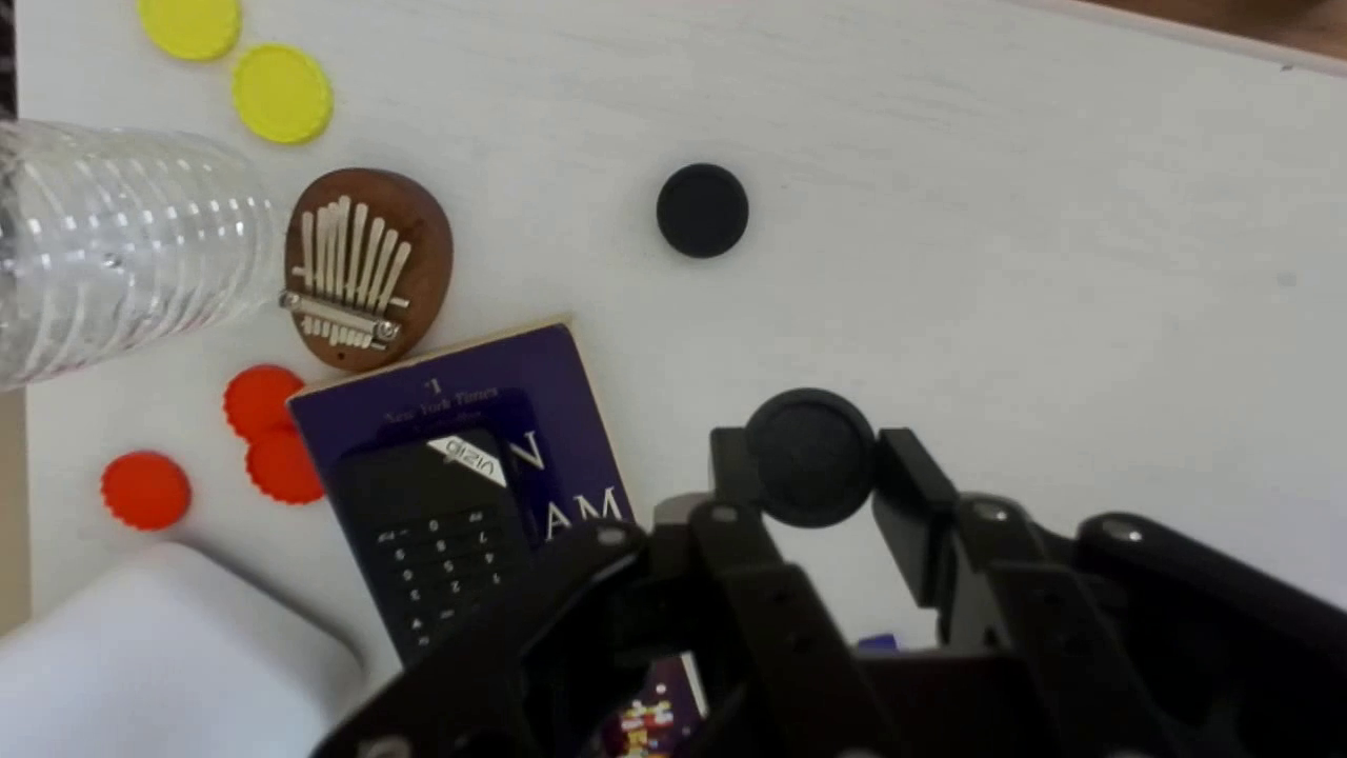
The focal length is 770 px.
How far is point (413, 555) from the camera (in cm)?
24.7
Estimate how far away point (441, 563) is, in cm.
24.7
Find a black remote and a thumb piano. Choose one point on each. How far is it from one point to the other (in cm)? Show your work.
Black remote: at (451, 546), depth ~ 24.5 cm
Thumb piano: at (421, 243), depth ~ 25.6 cm
Offset in the image plane ~ 9.9 cm
Depth offset = 25.6 - 24.5 = 1.1 cm
Straight-line distance = sqrt(offset in the image plane**2 + depth offset**2) = sqrt(9.9**2 + 1.1**2) = 10.0 cm
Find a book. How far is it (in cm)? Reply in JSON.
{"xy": [568, 422], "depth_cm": 25.6}
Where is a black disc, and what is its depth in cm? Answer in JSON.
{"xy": [809, 451], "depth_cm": 16.9}
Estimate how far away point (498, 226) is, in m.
0.270
